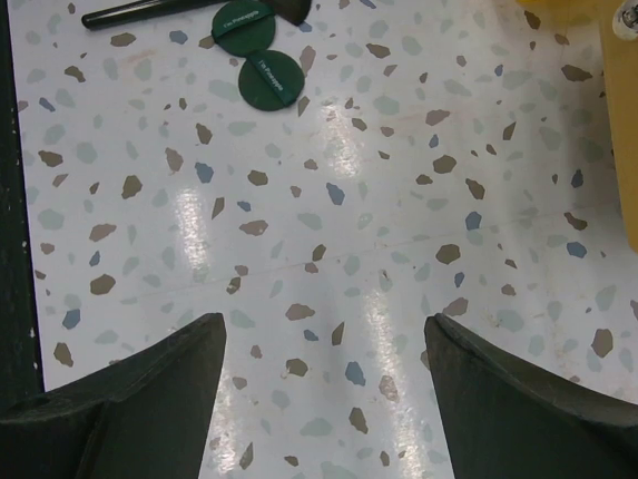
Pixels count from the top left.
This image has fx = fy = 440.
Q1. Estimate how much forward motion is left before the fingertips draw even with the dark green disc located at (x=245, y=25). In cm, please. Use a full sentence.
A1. Ignoring sideways offset, the dark green disc located at (x=245, y=25) is ahead of the fingertips along the tool axis by 29.7 centimetres.

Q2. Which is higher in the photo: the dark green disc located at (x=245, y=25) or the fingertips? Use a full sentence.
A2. In the photo, the dark green disc located at (x=245, y=25) appears higher than the fingertips.

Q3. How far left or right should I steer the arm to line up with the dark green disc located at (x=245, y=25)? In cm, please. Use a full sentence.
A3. The left/right gap between the gripper fingers and the dark green disc located at (x=245, y=25) measures 6.5 centimetres left.

